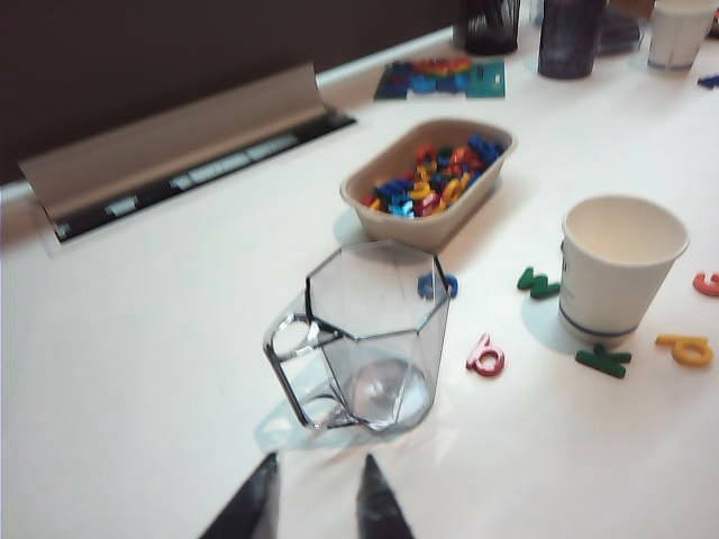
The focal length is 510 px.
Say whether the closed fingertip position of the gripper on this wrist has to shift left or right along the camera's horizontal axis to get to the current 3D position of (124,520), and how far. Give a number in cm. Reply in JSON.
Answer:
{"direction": "left", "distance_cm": 13.2}

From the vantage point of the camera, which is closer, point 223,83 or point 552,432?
point 552,432

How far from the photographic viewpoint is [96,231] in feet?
1.715

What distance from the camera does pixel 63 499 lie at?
30.7cm

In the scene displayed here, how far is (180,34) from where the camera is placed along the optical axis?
59.7cm

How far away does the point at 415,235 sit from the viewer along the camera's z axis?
42.5 centimetres

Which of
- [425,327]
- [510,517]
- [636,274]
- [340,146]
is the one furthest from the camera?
[340,146]

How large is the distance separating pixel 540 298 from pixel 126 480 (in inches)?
12.35

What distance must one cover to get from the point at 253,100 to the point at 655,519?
0.600m

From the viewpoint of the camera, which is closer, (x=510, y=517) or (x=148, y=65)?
(x=510, y=517)

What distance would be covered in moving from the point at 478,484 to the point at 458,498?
0.55 inches

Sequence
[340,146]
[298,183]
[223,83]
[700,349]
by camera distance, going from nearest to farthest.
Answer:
[700,349]
[298,183]
[340,146]
[223,83]

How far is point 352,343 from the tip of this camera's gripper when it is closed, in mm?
156

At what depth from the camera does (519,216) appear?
481 mm

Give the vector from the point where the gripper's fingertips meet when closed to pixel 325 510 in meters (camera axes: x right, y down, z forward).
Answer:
(-0.016, 0.098, 0.195)

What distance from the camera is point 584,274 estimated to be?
0.323 metres

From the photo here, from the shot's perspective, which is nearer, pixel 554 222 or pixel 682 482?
pixel 682 482

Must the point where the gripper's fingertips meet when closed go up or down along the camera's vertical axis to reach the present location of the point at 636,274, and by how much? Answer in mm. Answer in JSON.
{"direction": "up", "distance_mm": 36}

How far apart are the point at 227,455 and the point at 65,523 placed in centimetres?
9.6

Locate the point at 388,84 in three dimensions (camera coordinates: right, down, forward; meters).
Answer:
(0.027, -0.267, 0.732)

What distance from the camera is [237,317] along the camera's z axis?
41.2cm

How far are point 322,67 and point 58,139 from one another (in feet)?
1.161

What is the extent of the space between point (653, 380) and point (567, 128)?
359mm

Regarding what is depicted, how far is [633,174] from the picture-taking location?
51.6 centimetres

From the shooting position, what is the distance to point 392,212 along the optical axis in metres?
0.467

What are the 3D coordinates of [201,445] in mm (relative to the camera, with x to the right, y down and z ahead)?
(-107, 111, 327)

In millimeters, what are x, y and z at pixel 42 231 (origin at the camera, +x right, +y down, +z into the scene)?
(-339, -40, 531)
